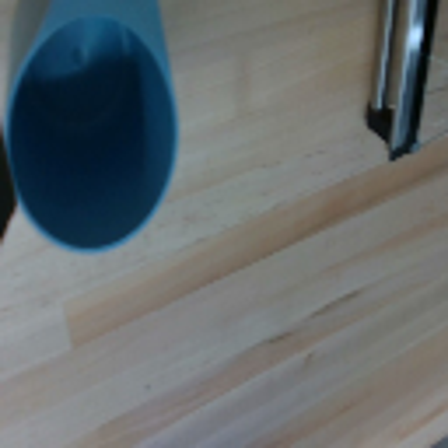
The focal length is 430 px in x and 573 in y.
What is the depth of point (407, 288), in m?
0.51
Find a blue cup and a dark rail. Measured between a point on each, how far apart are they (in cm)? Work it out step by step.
Blue cup: at (92, 131), depth ≈ 30.0 cm
Dark rail: at (404, 75), depth ≈ 33.6 cm
Difference across the image ≈ 23.2 cm
Depth difference = 33.6 - 30.0 = 3.6 cm
Total distance = sqrt(difference across the image^2 + depth difference^2) = sqrt(23.2^2 + 3.6^2) = 23.5 cm
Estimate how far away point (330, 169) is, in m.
0.40
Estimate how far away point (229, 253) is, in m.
0.38
